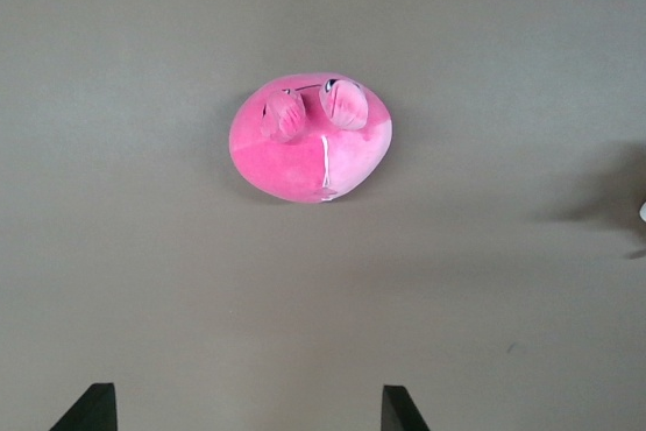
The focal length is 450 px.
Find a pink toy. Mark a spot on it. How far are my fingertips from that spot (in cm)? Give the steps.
Where the fingertips would meet: at (248, 412), depth ≈ 16.4 cm
Pink toy: at (311, 134), depth ≈ 46.5 cm
Forward = object depth - fingertip depth = 46.5 - 16.4 = 30.1 cm
Right of the fingertips ≈ 4.6 cm
Down from the fingertips ≈ -17.2 cm
Straight-line distance = √(forward² + right² + down²) = √(30.1² + 4.6² + (-17.2)²) = 35.0 cm
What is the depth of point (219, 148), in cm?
61.5
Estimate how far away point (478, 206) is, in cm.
61.6
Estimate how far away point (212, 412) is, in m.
0.697
